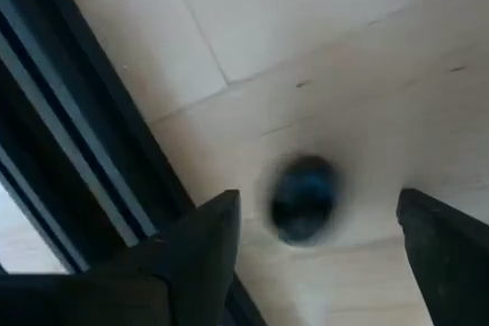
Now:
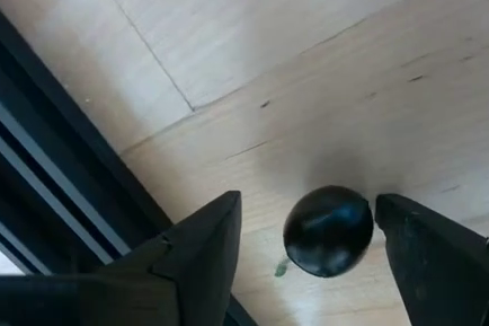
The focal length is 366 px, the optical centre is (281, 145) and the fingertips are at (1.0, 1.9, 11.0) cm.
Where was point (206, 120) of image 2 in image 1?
[240, 95]
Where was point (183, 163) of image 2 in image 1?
[210, 137]
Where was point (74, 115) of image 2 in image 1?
[112, 81]
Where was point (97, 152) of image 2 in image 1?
[128, 120]
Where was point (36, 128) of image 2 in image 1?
[75, 88]
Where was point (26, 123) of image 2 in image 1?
[67, 82]
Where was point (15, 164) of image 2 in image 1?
[51, 125]
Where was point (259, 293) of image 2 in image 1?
[266, 283]
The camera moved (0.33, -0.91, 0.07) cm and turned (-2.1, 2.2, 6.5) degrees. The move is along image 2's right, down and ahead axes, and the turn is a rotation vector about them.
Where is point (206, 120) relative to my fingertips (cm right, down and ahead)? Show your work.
Same point in image 1: (240, 95)
Lens distortion: small
With the camera's turn undone = (240, 95) rotated by (2.1, -2.2, -6.5) degrees = (219, 87)
Disparity in y = 87 - 120 = -33 px
Pixels from centre = 87 - 145 = -58 px
Depth = (focal length * move down - pixels from centre * move ahead) / disparity = (366 * (-0.91) - (-58) * 0.07) / (-33) = (-333.06 - (-4.06)) / (-33) = -329 / (-33) = 10.0 cm
Right of the camera = (x - centre x) * depth / focal length = (206 - 281) * 10.0 / 366 = -2.0 cm
Down from the camera = (y - centre y) * depth / focal length = (120 - 145) * 10.0 / 366 = -0.7 cm
From the fingertips = (right, down, depth) - fingertips = (-2.0, -0.7, 10.0) - (1.0, 1.9, 11.0) = (-3.0, -2.6, -1.0) cm
Between the fingers? no
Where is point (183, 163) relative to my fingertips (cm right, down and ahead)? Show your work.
Same point in image 1: (210, 137)
Lens distortion: small
With the camera's turn undone = (210, 137) rotated by (2.1, -2.2, -6.5) degrees = (194, 132)
Disparity in y = 132 - 163 = -31 px
Pixels from centre = 132 - 145 = -13 px
Depth = (focal length * move down - pixels from centre * move ahead) / disparity = (366 * (-0.91) - (-13) * 0.07) / (-31) = (-333.06 - (-0.91)) / (-31) = -332.15 / (-31) = 10.7 cm
Right of the camera = (x - centre x) * depth / focal length = (183 - 281) * 10.7 / 366 = -2.9 cm
Down from the camera = (y - centre y) * depth / focal length = (163 - 145) * 10.7 / 366 = 0.5 cm
From the fingertips = (right, down, depth) - fingertips = (-2.9, 0.5, 10.7) - (1.0, 1.9, 11.0) = (-3.9, -1.4, -0.3) cm
Between the fingers? maybe
